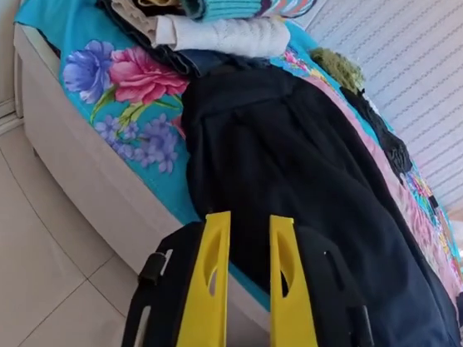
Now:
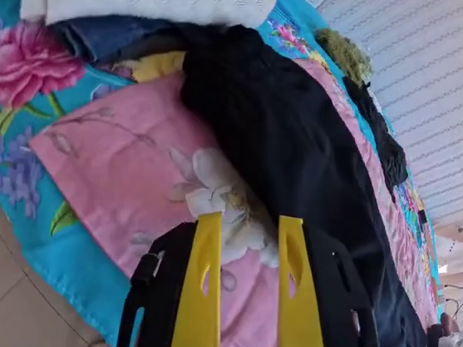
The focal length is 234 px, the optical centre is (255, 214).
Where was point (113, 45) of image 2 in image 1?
[207, 68]
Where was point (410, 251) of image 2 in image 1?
[424, 225]
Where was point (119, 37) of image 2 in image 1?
[209, 63]
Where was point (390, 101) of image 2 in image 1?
[385, 103]
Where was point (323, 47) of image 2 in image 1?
[319, 64]
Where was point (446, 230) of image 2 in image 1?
[460, 215]
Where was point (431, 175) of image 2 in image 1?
[436, 164]
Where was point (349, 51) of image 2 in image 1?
[341, 64]
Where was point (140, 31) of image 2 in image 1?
[218, 61]
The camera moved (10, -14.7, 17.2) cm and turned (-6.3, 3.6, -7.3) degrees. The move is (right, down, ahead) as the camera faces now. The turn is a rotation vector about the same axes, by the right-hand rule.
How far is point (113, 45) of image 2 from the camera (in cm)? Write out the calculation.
Match in image 1: (207, 68)
Lens distortion: too large to triangulate
Depth ≈ 22.5 cm
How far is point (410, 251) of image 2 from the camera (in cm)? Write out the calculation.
Match in image 1: (424, 225)
Lens distortion: too large to triangulate
Depth ≈ 111.0 cm
